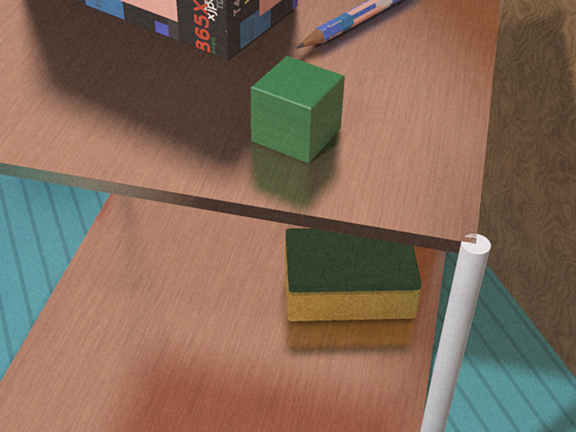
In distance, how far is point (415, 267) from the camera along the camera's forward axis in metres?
0.591

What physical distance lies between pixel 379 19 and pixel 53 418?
31.2cm

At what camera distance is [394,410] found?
549 mm

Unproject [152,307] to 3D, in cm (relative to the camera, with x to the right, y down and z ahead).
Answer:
(-9.5, 6.4, 60.7)

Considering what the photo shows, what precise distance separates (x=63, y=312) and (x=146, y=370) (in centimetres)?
8.0

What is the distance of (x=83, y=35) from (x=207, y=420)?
24.9 centimetres

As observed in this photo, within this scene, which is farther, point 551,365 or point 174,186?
point 551,365

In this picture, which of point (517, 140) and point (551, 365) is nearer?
point (551, 365)

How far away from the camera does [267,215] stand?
337 mm

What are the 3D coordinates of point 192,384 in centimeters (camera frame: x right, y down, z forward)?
(-6.2, 10.8, 56.0)

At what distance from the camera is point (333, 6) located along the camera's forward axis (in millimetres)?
450

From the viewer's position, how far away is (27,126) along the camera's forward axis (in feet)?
1.213

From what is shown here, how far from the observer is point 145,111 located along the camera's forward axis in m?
0.379

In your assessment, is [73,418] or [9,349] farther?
[9,349]

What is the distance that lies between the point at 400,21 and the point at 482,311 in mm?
258

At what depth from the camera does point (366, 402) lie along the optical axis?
21.76 inches

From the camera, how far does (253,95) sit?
0.348 metres
